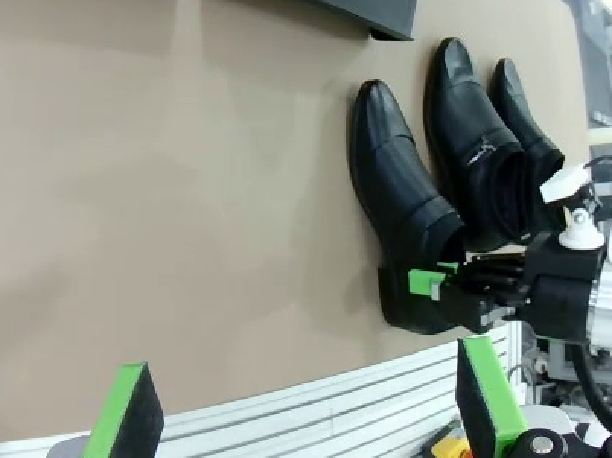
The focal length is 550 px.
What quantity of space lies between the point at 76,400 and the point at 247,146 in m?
0.262

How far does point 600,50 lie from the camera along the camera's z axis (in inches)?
143.77

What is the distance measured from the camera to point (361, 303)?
1.914 feet

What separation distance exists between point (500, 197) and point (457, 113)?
11.3 cm

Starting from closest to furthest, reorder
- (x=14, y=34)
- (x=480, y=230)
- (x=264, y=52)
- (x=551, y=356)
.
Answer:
(x=14, y=34) → (x=264, y=52) → (x=480, y=230) → (x=551, y=356)

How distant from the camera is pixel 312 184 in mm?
541

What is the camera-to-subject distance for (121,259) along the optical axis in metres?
0.413

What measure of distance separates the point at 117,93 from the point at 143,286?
154mm

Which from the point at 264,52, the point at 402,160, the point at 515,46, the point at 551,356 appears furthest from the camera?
the point at 551,356

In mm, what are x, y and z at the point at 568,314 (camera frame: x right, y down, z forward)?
(218, 72, 423)

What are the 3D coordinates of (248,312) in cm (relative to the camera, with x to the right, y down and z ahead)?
(-5.1, 7.5, 49.0)

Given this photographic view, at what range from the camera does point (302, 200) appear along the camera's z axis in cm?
53.1

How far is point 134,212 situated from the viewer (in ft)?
1.381

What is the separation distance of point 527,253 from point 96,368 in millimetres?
367

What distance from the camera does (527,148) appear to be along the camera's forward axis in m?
0.713

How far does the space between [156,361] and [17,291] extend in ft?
0.416

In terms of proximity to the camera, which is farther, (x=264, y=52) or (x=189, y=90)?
(x=264, y=52)

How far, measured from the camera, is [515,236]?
24.88 inches

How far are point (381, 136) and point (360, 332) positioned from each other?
206mm

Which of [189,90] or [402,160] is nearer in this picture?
[189,90]

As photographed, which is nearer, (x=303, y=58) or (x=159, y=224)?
(x=159, y=224)

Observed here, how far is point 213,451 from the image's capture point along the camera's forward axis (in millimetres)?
620

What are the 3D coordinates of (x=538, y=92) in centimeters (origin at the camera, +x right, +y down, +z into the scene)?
(39.6, -23.1, 86.9)
